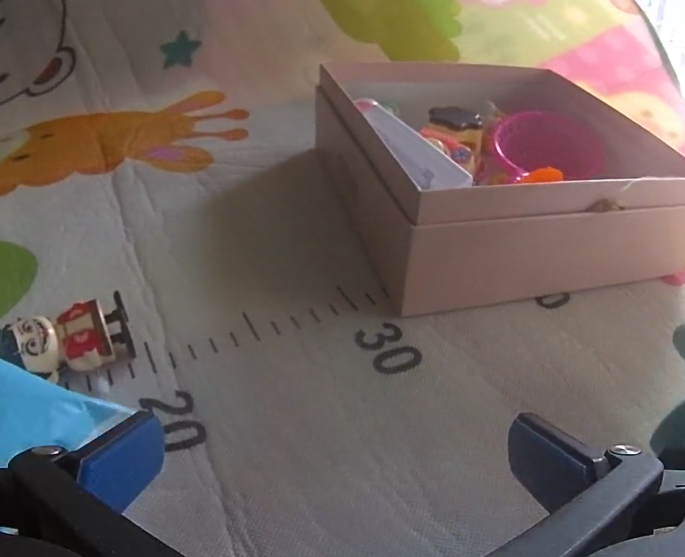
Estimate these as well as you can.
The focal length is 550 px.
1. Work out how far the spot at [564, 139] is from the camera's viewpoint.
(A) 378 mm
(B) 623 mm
A
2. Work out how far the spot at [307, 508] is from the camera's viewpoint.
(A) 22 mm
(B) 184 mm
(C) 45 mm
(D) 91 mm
B
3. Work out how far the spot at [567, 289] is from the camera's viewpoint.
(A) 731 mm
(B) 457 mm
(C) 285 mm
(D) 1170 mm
C
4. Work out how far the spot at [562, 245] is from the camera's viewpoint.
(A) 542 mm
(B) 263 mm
B
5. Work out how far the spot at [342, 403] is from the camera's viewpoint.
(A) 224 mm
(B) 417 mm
A
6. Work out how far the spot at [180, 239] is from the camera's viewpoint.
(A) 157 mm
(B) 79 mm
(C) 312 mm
C
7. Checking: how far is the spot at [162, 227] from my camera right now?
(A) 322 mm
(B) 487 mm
A
